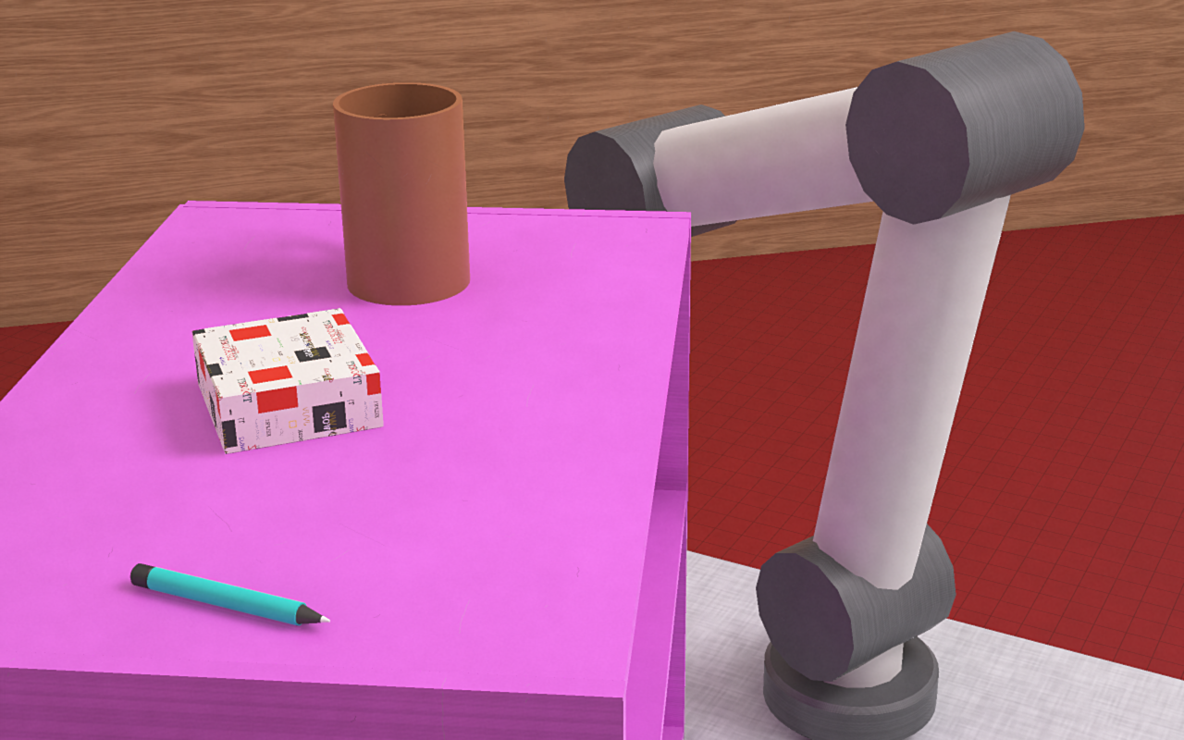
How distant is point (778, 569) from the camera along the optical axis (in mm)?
1222

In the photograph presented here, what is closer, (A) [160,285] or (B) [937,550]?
(A) [160,285]

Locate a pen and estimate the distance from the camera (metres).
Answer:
[225,595], 0.679 metres

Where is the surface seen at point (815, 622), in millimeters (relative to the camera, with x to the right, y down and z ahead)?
(153, 174, 1206)

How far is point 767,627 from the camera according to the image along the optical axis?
4.103 feet

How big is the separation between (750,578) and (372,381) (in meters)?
0.68

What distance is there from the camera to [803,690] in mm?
1233

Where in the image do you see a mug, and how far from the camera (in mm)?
[402, 192], 926 mm

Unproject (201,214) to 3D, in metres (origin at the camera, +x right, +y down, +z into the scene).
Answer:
(-0.243, -0.097, 1.089)

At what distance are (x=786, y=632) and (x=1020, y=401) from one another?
242.2cm

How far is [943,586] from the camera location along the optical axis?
4.032 ft

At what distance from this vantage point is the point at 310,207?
1.10 m

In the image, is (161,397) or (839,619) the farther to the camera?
(839,619)

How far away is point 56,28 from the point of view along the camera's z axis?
145.70 inches

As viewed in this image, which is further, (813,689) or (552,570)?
(813,689)

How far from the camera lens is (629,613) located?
67.7 cm

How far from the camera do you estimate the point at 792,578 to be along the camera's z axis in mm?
1213

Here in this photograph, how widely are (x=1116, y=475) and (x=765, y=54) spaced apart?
4.472ft

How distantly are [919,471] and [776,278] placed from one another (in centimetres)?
302.3
